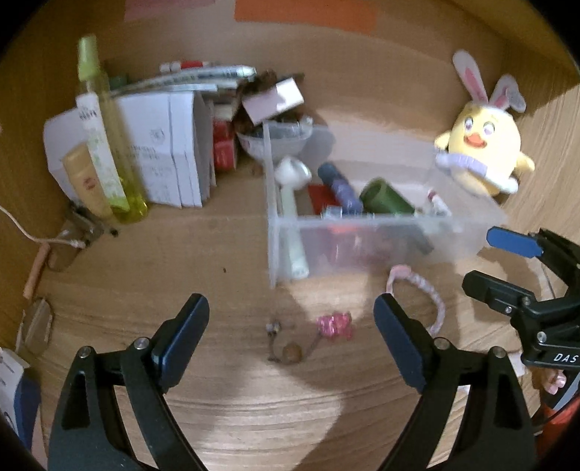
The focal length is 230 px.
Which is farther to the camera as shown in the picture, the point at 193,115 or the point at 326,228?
the point at 193,115

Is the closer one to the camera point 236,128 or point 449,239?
point 449,239

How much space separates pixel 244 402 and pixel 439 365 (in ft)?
0.415

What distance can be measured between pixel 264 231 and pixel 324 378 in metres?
0.149

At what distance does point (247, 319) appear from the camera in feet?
0.543

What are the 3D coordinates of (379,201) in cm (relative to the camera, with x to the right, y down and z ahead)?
(9.0, -3.4, 21.6)

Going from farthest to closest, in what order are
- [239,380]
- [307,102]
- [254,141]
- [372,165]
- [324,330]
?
[307,102] → [372,165] → [254,141] → [324,330] → [239,380]

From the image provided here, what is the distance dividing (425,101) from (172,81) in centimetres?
41.1

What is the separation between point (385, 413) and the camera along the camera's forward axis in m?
0.116

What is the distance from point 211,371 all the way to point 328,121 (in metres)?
0.375

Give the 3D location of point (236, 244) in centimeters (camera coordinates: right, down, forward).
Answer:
(-5.1, 0.9, 21.6)

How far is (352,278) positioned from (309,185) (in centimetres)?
13.4

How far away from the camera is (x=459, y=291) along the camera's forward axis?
18.9 centimetres

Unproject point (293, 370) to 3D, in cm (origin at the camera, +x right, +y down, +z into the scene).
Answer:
(0.2, 9.5, 14.1)

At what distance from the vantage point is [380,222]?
0.462 ft

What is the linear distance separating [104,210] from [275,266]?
223 mm

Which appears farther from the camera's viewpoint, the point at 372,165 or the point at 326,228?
the point at 372,165

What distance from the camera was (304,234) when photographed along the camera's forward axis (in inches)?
5.47

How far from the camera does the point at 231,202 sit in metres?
0.257

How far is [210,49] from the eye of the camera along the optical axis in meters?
0.232

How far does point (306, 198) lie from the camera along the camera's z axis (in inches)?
10.30

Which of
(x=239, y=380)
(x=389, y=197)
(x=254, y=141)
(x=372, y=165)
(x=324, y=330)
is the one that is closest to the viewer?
(x=239, y=380)

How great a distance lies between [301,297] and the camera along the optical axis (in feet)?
0.599
